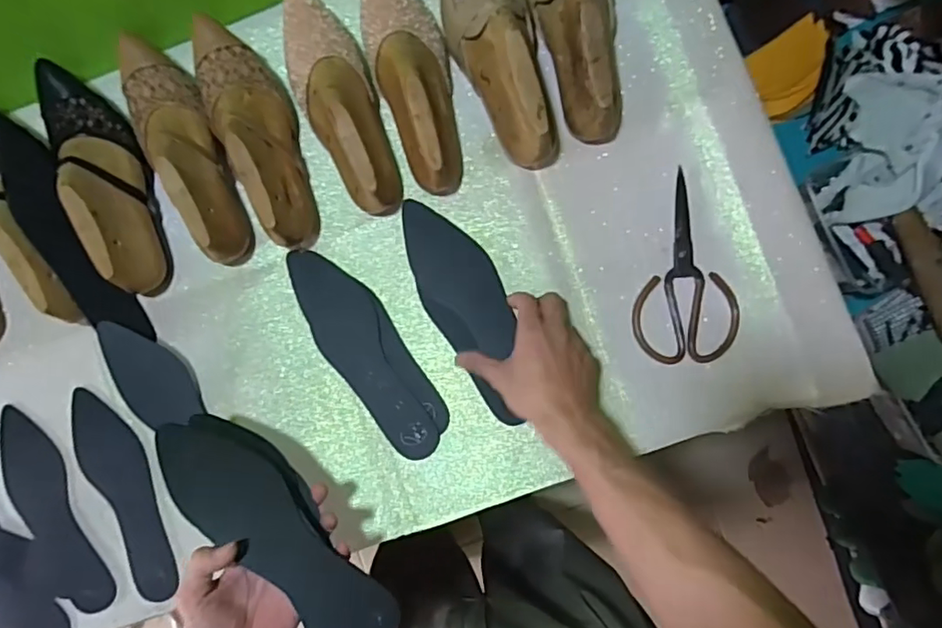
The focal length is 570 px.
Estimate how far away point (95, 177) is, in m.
0.564
